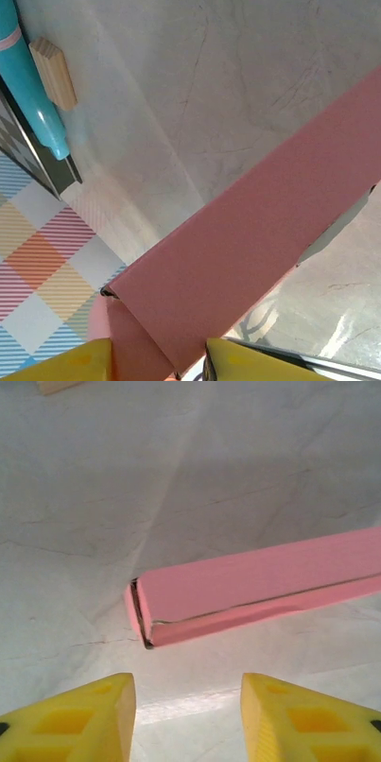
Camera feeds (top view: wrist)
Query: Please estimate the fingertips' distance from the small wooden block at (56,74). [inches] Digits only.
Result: 11.3
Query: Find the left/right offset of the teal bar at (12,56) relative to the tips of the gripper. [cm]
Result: left: 12.5
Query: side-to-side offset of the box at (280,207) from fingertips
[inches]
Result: right: 1.4
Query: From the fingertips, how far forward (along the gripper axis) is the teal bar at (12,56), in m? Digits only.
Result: 0.279
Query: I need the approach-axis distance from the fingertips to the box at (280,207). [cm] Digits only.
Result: 2.9
